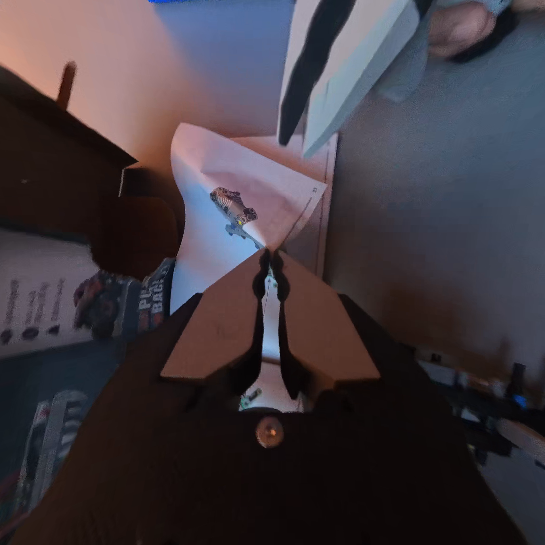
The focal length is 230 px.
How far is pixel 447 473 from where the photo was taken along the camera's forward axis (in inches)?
1.85

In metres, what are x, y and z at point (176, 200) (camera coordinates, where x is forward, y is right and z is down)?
(0.224, -0.094, -0.071)

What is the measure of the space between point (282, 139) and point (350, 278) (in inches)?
4.36

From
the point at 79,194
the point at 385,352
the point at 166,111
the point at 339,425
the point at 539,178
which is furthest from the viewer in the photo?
the point at 166,111

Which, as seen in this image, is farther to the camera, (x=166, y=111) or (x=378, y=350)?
(x=166, y=111)

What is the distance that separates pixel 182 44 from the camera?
0.24 m

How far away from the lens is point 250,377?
0.08 meters

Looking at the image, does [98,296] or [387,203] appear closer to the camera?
[98,296]

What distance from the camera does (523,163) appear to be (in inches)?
6.33

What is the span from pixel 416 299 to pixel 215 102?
0.25 metres

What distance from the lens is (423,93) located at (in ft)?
0.59

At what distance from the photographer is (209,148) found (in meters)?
0.17

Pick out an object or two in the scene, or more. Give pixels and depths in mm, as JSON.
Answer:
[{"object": "printed lego box", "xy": [97, 306], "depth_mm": 137}]

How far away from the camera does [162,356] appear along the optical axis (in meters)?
0.07

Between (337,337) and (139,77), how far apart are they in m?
0.33

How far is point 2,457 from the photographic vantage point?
0.10 m

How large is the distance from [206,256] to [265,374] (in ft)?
0.36

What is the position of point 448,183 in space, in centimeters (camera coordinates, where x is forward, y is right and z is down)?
(17.1, 13.1, -6.7)
